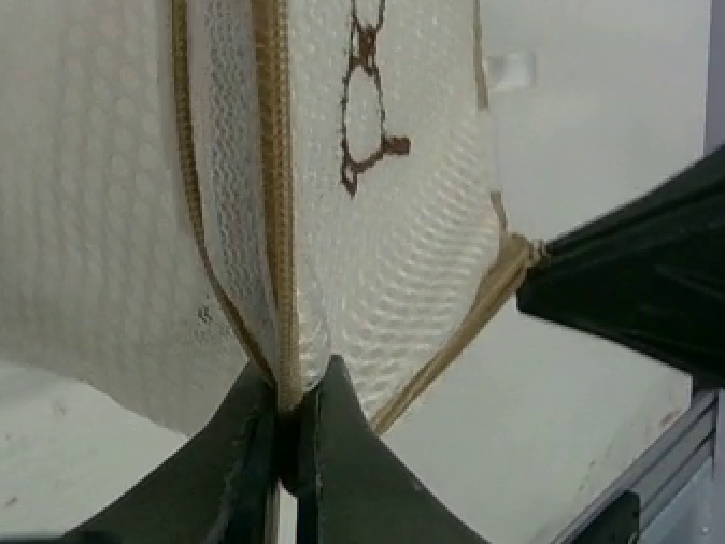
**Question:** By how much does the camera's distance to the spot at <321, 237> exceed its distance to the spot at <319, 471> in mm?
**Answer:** 65

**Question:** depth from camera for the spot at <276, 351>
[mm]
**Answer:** 130

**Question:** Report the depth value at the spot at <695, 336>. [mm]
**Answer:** 230

